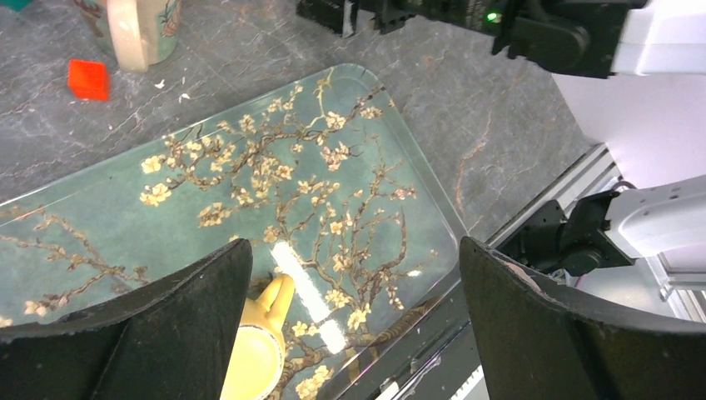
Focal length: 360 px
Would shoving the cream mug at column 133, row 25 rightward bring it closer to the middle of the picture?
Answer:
yes
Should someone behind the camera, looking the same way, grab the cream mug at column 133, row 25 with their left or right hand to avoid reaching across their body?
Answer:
left
